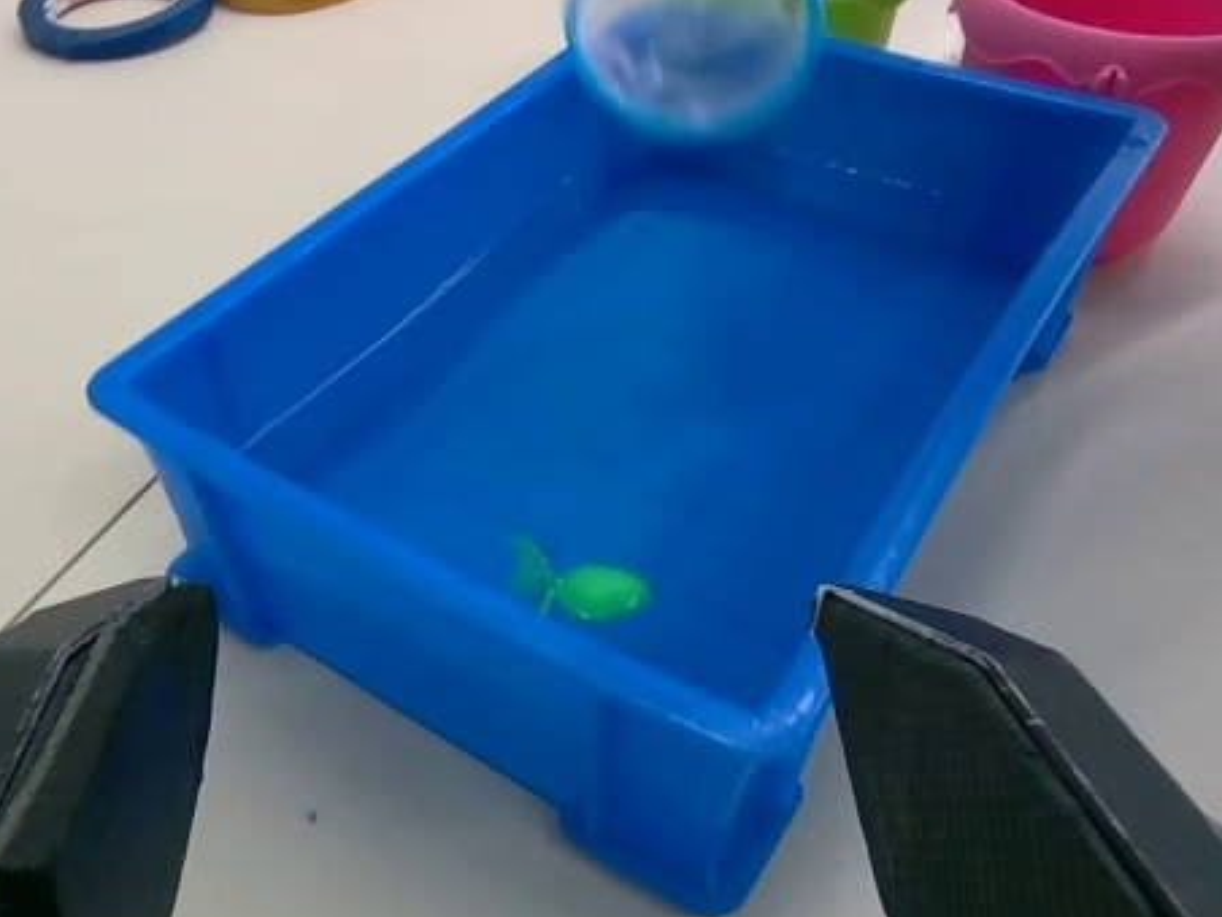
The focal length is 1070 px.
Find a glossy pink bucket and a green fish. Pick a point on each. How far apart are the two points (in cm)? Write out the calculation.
Glossy pink bucket: at (1212, 4), depth ≈ 36.3 cm
Green fish: at (593, 596), depth ≈ 26.3 cm
Difference across the image ≈ 30.3 cm
Depth difference = 36.3 - 26.3 = 10.0 cm
Straight-line distance = √(difference across the image² + depth difference²) = √(30.3² + 10.0²) = 31.9 cm
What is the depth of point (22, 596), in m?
0.286
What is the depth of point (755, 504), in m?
0.287
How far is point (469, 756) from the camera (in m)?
0.246
